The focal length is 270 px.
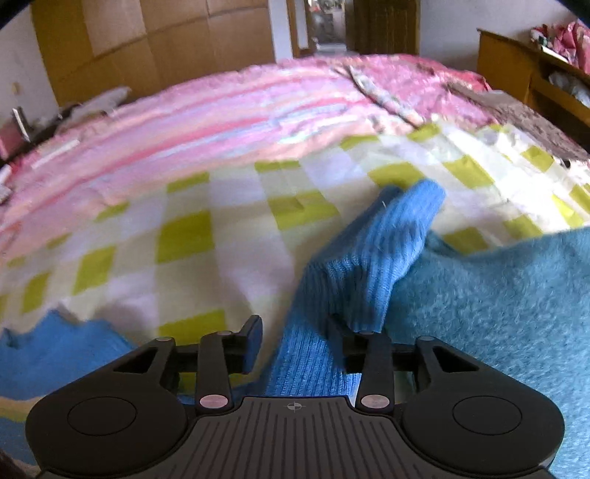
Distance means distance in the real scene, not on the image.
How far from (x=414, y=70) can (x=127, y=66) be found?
181.0 centimetres

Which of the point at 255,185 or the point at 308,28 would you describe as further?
the point at 308,28

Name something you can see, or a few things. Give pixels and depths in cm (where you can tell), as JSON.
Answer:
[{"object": "yellow-check sheet", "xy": [191, 228], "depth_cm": 24.9}, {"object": "teal fleece garment", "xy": [497, 313], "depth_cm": 10.4}, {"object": "pink striped blanket", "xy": [220, 114], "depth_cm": 48.2}, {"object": "wooden shelf", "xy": [516, 62]}]

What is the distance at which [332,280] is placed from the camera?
155mm

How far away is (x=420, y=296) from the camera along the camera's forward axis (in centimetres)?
13.2

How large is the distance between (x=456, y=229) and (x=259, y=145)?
282 mm

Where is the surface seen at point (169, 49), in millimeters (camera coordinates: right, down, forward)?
(-854, -1395, 1344)

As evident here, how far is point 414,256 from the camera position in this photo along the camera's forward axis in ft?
0.487

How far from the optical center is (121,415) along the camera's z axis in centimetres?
4.4

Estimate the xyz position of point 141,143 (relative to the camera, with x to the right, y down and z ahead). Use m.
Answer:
(-0.306, -0.220, 0.453)

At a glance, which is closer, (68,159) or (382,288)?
(382,288)

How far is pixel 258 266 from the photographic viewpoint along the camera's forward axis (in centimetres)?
21.4

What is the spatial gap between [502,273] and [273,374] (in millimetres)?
140

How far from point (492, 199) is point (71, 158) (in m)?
0.905

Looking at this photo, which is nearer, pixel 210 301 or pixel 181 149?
pixel 210 301

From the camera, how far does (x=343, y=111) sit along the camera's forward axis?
419 mm

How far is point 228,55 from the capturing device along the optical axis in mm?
1523

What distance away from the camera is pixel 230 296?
19.8 cm
